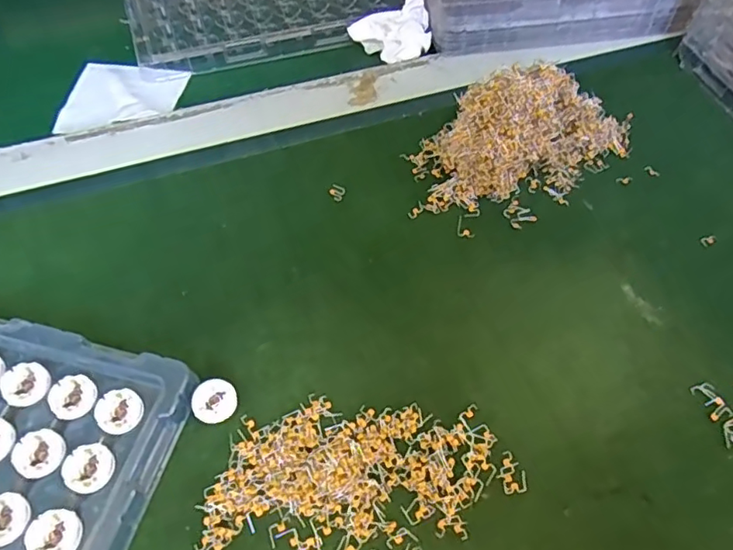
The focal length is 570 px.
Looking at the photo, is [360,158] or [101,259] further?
[360,158]

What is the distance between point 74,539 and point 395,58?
413 millimetres

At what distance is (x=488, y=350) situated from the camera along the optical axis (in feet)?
1.113

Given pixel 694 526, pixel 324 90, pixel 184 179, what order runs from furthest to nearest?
pixel 324 90, pixel 184 179, pixel 694 526

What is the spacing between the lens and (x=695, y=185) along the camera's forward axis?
415mm

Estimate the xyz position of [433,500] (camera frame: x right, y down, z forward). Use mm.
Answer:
(35, 117, 295)

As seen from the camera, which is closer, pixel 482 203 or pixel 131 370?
pixel 131 370

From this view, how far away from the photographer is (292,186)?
1.338ft

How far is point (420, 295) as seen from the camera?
1.175 ft

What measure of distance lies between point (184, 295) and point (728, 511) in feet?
1.086

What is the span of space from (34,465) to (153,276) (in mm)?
123

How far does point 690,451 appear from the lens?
1.019 ft

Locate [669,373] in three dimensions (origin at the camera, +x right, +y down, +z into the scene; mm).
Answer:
(182, 59, 336)

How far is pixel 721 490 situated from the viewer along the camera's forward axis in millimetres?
299

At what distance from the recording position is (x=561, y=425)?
318 mm

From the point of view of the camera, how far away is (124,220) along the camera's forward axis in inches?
15.39

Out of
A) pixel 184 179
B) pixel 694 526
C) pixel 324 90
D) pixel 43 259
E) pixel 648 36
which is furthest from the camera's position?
pixel 648 36

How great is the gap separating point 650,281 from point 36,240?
1.326ft

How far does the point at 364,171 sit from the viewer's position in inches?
16.42

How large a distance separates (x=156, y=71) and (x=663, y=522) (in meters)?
0.494

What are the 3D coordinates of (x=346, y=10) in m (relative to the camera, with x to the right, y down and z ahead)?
(-0.019, -0.258, 0.548)

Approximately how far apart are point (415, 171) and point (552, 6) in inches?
8.17

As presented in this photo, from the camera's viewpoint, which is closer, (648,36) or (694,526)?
(694,526)
